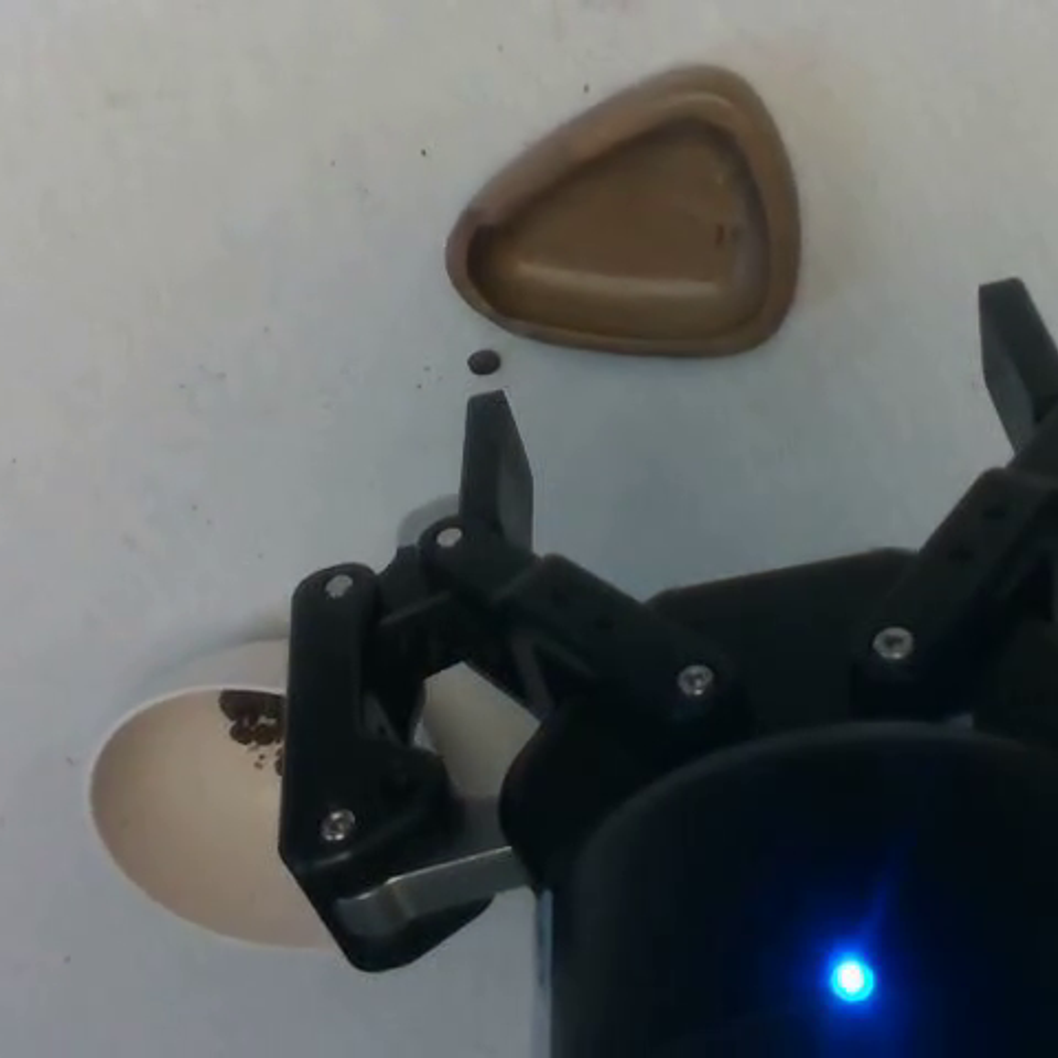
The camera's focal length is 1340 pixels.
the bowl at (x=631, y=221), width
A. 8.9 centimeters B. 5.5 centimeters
A
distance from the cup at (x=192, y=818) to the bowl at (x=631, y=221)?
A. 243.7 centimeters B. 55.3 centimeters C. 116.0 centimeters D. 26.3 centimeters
D
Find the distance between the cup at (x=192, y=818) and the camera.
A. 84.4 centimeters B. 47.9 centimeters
B
